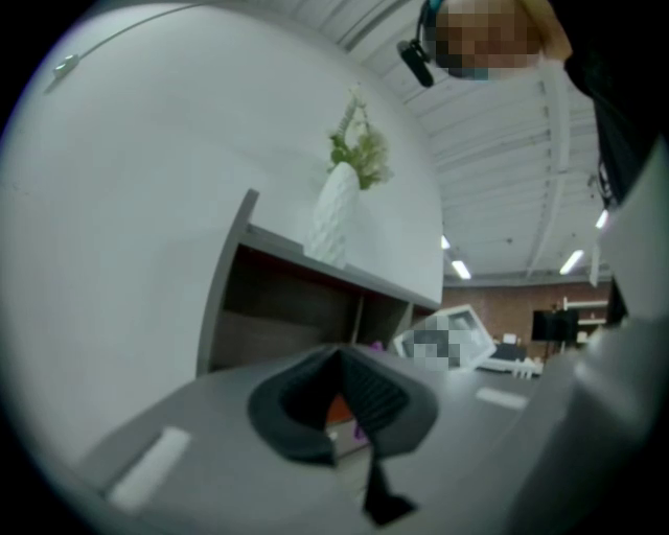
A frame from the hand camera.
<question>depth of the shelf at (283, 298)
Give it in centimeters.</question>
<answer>It's about 28.1 centimeters away.</answer>
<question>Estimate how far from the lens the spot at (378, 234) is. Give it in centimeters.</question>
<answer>Close to 45.7 centimeters.</answer>
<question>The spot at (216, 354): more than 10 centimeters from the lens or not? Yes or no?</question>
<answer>Yes.</answer>
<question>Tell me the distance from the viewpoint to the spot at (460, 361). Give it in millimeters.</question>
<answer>103 millimeters or so.</answer>
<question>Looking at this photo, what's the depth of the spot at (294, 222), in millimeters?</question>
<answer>Roughly 304 millimeters from the viewpoint.</answer>
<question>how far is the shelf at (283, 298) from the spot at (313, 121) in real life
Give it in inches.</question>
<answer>Roughly 18.5 inches.</answer>
